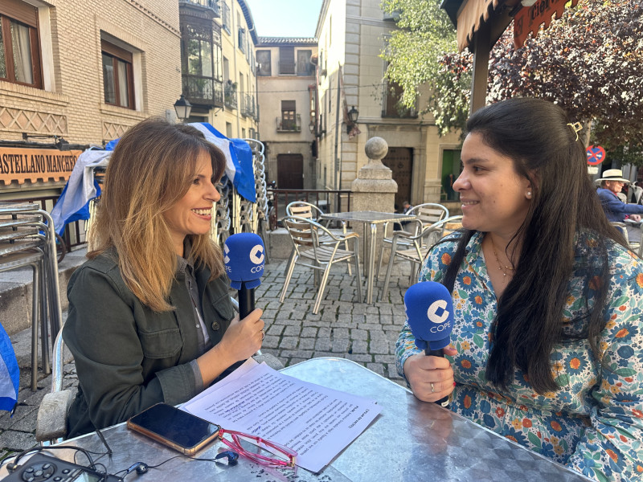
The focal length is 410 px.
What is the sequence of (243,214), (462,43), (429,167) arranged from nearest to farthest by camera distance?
(462,43)
(243,214)
(429,167)

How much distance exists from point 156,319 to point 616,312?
1418 millimetres

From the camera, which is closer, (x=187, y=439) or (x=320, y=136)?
(x=187, y=439)

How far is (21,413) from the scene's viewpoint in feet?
8.87

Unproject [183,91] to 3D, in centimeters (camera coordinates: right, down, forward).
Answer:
(-628, -683, 1886)

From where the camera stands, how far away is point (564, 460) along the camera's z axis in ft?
4.25

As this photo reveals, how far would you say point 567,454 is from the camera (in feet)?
4.27

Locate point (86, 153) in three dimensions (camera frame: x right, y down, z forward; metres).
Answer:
(-2.43, -0.91, 4.28)

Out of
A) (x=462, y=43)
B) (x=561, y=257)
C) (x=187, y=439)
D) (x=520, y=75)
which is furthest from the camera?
(x=520, y=75)

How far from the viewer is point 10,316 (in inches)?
145

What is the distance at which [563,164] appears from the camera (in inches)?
52.9

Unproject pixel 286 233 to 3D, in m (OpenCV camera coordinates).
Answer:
(-0.63, -0.14, 7.45)

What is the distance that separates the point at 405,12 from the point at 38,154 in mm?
13751

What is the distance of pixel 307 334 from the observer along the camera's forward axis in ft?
13.6

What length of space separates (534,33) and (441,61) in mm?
10931

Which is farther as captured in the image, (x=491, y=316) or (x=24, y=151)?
(x=24, y=151)

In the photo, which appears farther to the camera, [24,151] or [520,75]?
[520,75]

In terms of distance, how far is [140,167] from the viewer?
1.41 meters

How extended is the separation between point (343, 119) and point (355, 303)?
1391cm

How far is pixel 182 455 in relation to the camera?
0.96 meters

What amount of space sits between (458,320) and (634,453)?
58 centimetres

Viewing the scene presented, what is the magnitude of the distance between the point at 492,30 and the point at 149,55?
36.9 ft

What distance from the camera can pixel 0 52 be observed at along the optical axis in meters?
7.49
